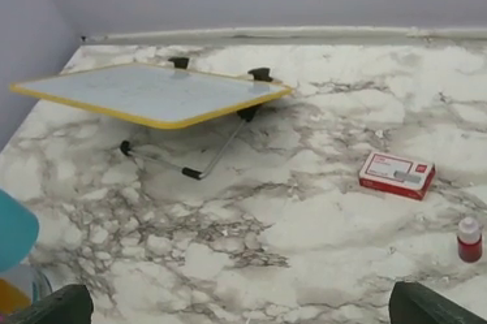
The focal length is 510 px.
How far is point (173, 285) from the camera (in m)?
0.56
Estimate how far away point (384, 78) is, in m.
0.62
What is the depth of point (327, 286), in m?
0.50
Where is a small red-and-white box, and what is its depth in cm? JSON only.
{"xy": [392, 175], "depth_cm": 52.2}
